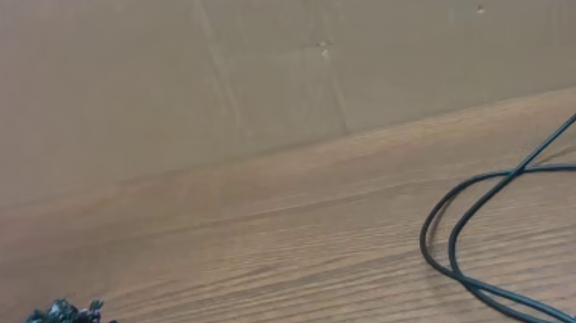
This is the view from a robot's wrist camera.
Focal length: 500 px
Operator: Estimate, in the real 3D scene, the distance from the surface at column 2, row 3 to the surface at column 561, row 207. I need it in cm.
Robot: About 74 cm.
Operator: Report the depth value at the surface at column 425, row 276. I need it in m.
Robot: About 0.37 m.
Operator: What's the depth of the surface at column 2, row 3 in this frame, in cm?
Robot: About 72 cm.
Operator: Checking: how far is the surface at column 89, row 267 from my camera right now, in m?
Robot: About 0.59 m.
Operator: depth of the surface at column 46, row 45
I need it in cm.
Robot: About 73 cm.
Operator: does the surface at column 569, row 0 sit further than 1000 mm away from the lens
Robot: No.
